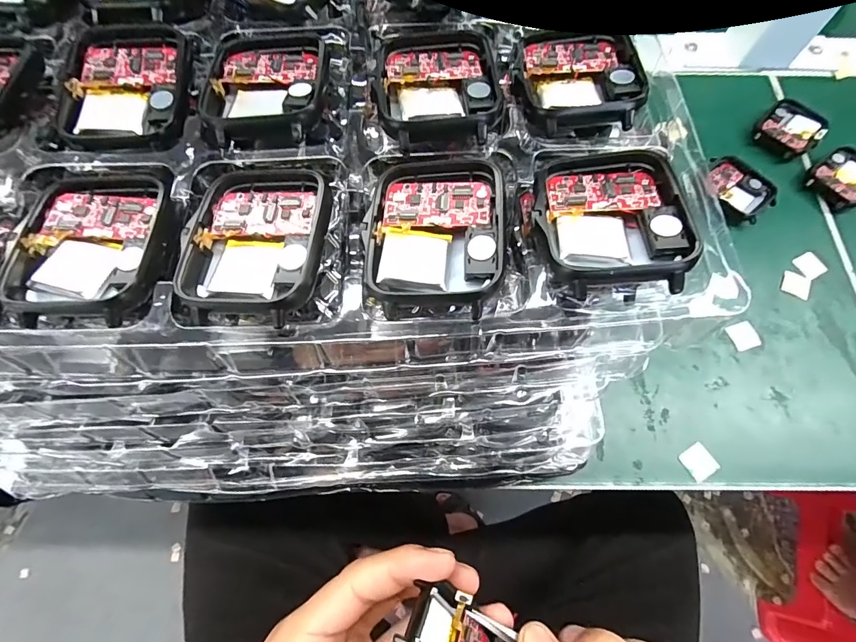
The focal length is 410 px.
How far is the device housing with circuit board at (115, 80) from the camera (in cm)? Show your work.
Endpoints: (60, 94), (189, 94)
True span ≈ 4.2 cm
Span in the image = 189 - 60 = 129 px
Depth = focal length · true span / span in the image = 410 · 4.2 / 129 = 13.3 cm
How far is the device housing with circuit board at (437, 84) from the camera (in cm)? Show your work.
Endpoints: (371, 90), (501, 90)
True span ≈ 4.2 cm
Span in the image = 501 - 371 = 130 px
Depth = focal length · true span / span in the image = 410 · 4.2 / 130 = 13.2 cm
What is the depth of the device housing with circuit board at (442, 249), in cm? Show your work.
Endpoints: (474, 159), (474, 319)
True span ≈ 4.5 cm
Span in the image = 319 - 159 = 160 px
Depth = focal length · true span / span in the image = 410 · 4.5 / 160 = 11.5 cm
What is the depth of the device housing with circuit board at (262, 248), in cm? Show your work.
Endpoints: (181, 252), (323, 251)
True span ≈ 3.9 cm
Span in the image = √((323 - 181)² + (252 - 251)²) = 142 px
Depth = focal length · true span / span in the image = 410 · 3.9 / 142 = 11.3 cm
